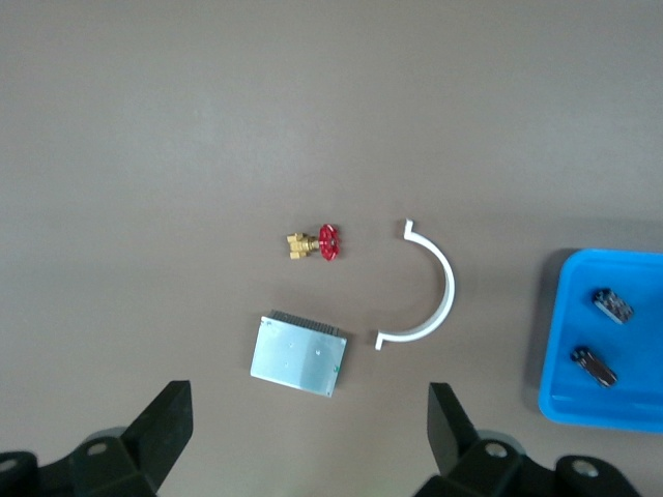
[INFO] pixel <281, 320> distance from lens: 0.597 m
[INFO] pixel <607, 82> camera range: 0.528 m
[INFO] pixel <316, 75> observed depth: 0.559 m
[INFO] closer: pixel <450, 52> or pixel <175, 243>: Pixel <450, 52>
